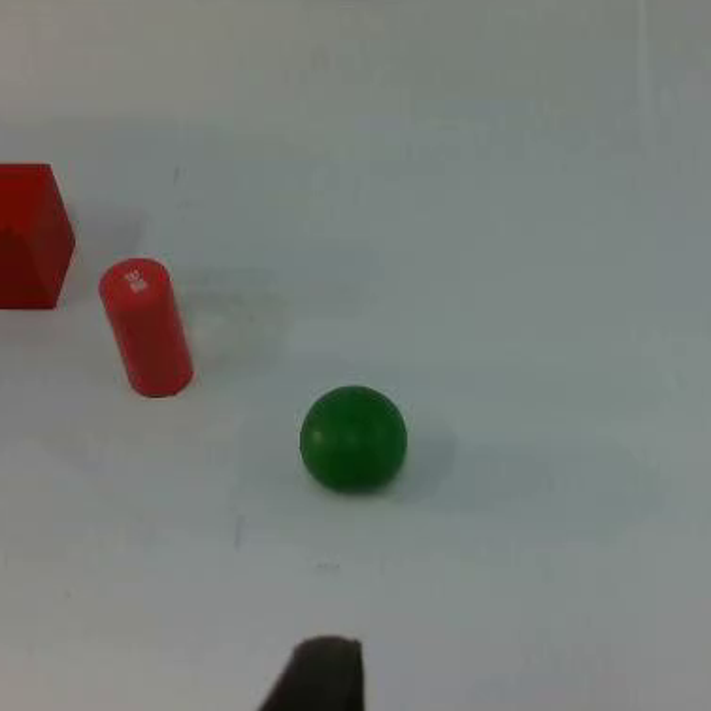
Is the ball seen at (353, 432) small enough across to fit a 9 centimetres opening? Write 1 for yes and 0 for no. 1
i wonder if the red cylinder seen at (136, 287) is wider than 1.2 centimetres
Write 1 for yes and 0 for no. 1
Straight-line distance, the ball seen at (353, 432) to the red cylinder seen at (136, 287)? around 10.8 centimetres
depth of the red cylinder seen at (136, 287) around 47.0 centimetres
